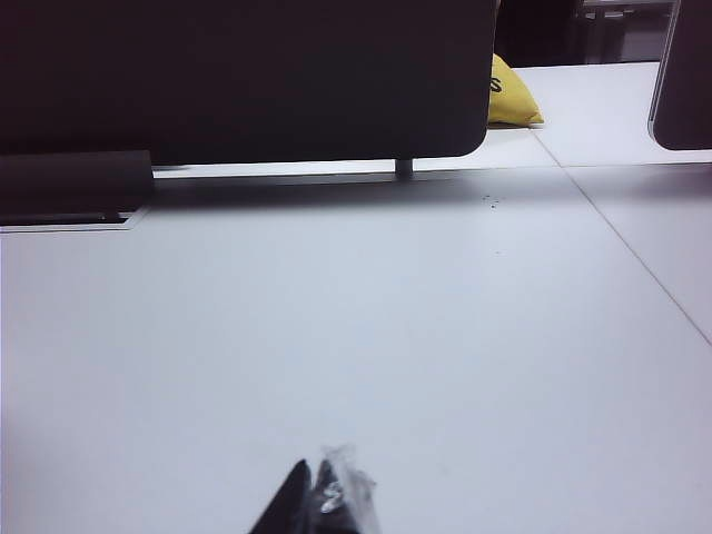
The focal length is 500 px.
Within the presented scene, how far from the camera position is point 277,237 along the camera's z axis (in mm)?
516

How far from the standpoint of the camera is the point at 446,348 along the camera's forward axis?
35.1cm

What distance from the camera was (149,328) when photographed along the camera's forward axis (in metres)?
0.390

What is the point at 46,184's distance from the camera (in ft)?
2.096

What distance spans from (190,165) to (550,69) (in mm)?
957

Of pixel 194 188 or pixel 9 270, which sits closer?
pixel 9 270

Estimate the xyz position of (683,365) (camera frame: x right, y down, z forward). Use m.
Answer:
(0.205, 0.064, 0.324)

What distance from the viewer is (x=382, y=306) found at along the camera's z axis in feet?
1.313

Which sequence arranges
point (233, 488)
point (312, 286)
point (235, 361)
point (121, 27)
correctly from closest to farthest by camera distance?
1. point (233, 488)
2. point (235, 361)
3. point (312, 286)
4. point (121, 27)

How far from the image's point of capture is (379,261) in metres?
0.462

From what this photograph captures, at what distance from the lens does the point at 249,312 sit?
1.318ft

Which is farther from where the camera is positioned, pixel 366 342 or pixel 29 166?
pixel 29 166

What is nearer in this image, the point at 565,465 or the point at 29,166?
the point at 565,465

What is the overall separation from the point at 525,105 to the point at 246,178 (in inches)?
18.38

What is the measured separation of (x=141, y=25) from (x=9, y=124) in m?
0.228

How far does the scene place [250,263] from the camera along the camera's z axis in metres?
0.472

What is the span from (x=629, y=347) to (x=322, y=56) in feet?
1.434

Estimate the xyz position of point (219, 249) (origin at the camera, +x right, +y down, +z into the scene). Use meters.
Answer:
(-0.141, -0.016, 0.500)

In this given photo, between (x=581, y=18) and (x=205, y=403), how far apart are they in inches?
80.63

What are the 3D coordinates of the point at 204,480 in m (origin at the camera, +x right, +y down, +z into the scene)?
(-0.084, 0.113, 0.268)

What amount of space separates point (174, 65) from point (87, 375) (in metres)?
0.393

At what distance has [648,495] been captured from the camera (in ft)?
0.808

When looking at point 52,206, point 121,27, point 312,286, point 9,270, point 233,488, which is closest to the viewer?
point 233,488
